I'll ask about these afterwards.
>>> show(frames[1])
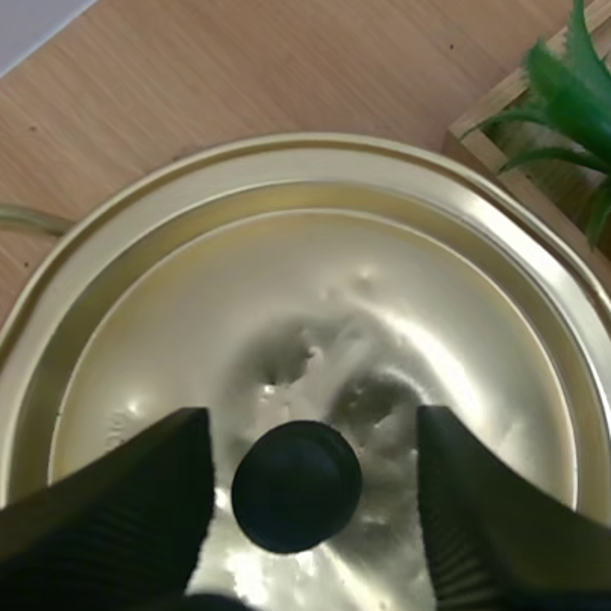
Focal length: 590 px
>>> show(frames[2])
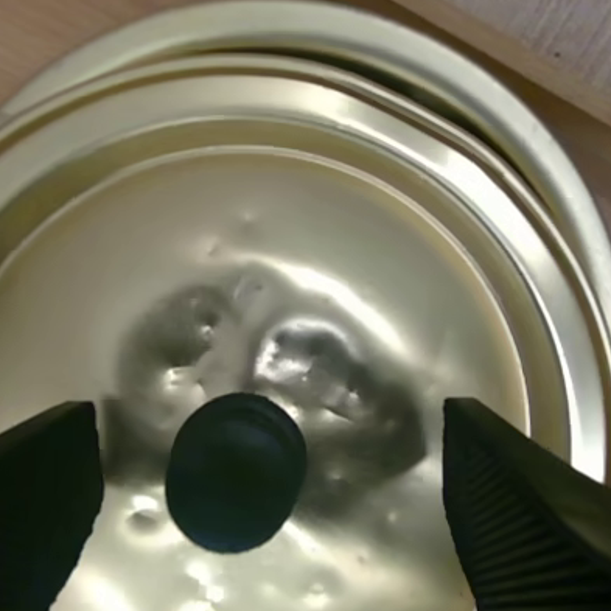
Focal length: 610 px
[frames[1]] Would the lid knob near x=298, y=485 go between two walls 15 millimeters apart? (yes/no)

No

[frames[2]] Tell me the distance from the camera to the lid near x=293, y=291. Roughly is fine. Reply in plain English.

It's 138 millimeters away.

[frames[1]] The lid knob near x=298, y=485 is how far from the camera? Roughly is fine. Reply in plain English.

Close to 116 millimeters.

